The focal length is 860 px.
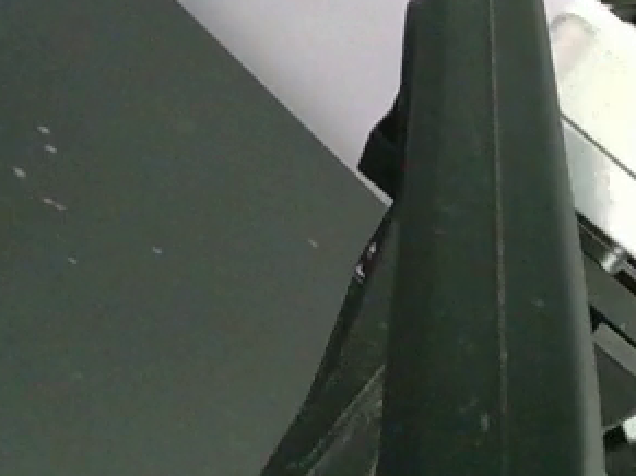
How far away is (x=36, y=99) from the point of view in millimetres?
537

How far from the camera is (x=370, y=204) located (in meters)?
0.722

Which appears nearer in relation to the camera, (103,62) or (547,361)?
(547,361)

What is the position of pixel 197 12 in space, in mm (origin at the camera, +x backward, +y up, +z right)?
(-776, 202, -105)

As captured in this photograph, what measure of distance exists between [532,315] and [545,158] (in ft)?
0.050

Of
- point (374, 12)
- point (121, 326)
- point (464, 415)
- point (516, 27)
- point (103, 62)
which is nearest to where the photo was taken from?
point (464, 415)

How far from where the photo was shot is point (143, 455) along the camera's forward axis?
1.460 ft

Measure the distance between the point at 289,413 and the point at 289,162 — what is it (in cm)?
22.3

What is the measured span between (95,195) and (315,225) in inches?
7.17

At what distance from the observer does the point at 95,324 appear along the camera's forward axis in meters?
0.472

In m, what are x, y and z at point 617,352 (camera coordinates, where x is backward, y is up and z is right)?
(-0.172, -0.024, 0.062)

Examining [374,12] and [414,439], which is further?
[374,12]

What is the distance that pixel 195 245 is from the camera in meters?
0.555

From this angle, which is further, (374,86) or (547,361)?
(374,86)

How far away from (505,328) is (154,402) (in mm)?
425

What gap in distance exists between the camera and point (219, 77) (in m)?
0.684

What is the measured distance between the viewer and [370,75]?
75.5cm

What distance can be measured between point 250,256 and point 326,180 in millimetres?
139

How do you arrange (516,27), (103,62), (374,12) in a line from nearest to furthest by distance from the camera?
1. (516,27)
2. (103,62)
3. (374,12)

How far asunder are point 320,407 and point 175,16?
1.847 ft

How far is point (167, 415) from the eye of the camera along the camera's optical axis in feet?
1.532

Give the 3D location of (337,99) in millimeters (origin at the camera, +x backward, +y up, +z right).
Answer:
(-775, 126, 19)

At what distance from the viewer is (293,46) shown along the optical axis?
76.3 cm
